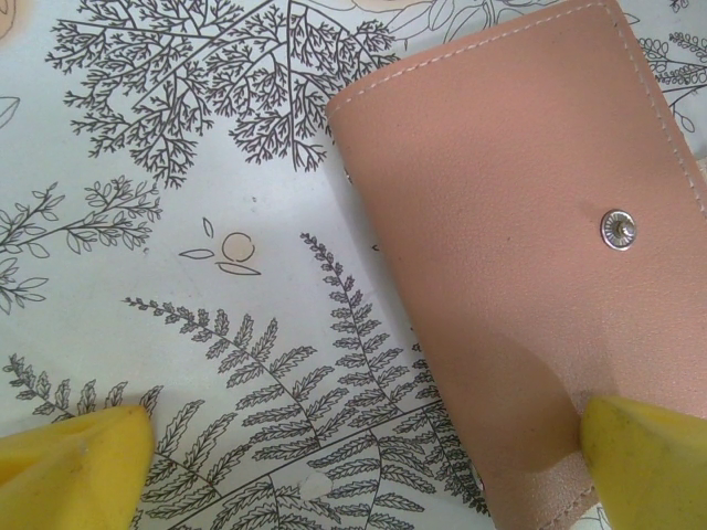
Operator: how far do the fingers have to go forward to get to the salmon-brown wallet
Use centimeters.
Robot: 2.4 centimeters
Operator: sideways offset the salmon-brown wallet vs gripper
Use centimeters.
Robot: right: 3.4 centimeters
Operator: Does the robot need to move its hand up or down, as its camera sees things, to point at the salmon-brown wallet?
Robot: up
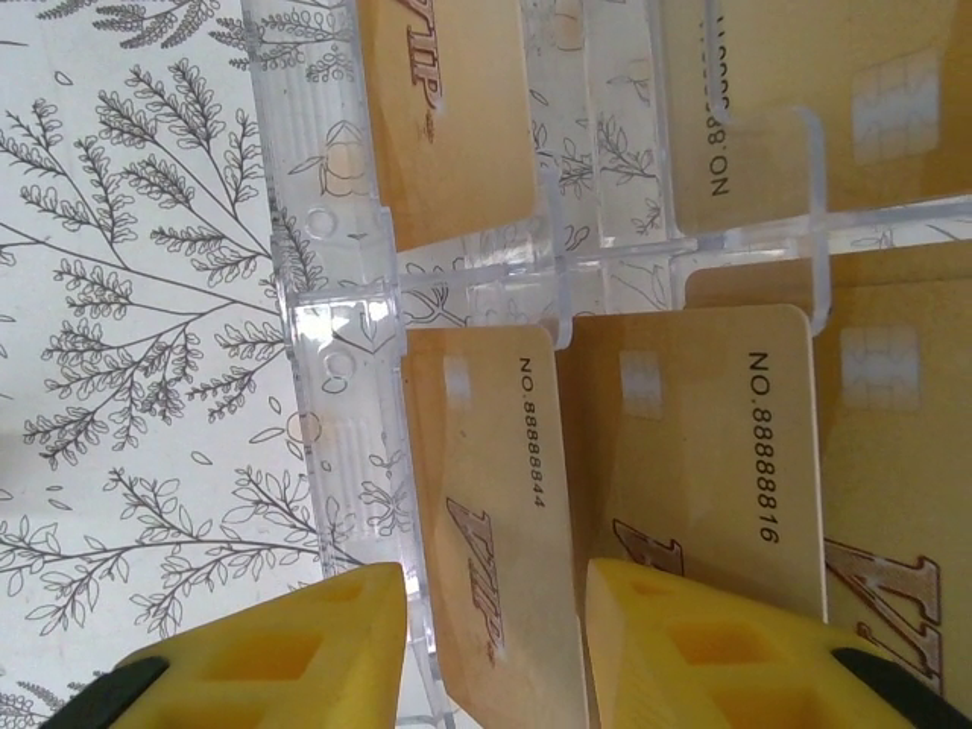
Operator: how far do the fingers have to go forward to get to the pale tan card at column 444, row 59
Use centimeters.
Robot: 4.7 centimeters
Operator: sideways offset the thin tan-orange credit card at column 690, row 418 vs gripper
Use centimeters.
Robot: right: 2.6 centimeters
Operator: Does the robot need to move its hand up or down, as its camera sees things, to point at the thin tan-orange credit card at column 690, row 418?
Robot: up
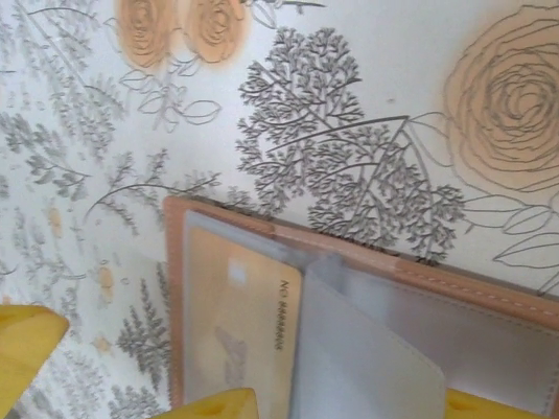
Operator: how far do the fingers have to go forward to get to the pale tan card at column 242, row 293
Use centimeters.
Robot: 5.9 centimeters
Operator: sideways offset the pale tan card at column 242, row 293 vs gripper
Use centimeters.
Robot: left: 3.3 centimeters
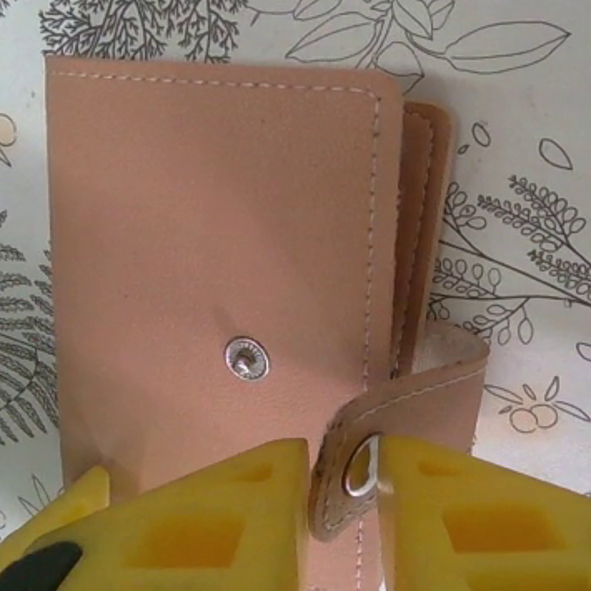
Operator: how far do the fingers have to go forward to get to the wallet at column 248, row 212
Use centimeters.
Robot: 3.4 centimeters
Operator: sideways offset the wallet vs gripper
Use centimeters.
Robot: left: 1.6 centimeters
